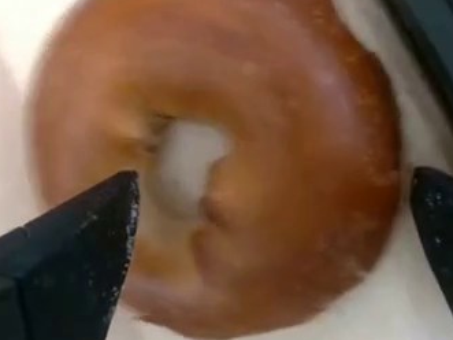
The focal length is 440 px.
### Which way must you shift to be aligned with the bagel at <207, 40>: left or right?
Left

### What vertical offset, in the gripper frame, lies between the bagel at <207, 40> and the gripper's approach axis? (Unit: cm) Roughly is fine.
4 cm up

